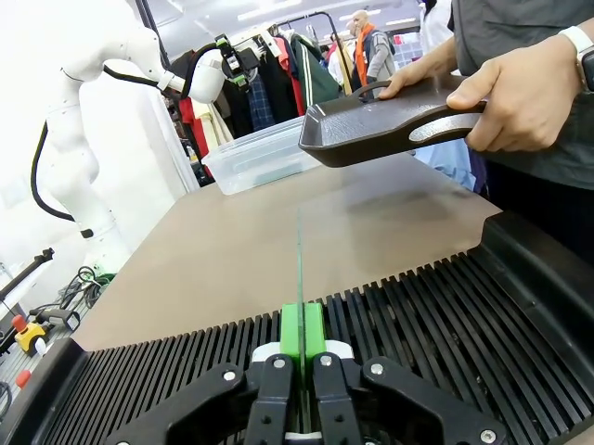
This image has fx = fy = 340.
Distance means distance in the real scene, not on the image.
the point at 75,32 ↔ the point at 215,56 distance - 150 cm
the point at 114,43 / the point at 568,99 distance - 97 cm
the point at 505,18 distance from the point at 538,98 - 18 cm
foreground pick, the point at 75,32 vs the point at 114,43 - the point at 114,43
